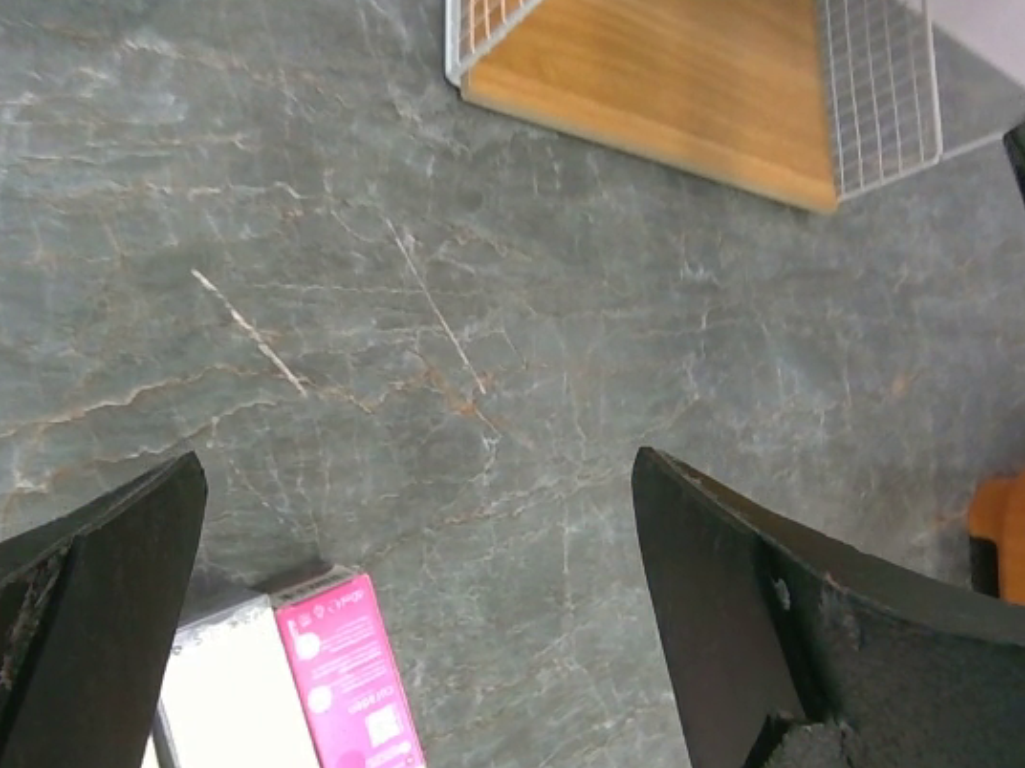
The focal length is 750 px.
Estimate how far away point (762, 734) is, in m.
0.09
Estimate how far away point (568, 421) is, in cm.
37.9
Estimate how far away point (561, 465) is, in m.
0.37
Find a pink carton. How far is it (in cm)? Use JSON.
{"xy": [341, 658], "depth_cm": 27.0}
